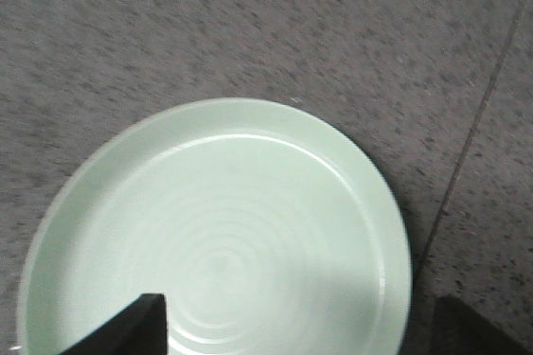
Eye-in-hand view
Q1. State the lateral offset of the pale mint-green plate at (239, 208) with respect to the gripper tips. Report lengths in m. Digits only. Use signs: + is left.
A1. 0.032

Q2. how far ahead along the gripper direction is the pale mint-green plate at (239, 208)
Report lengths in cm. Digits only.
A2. 12.9

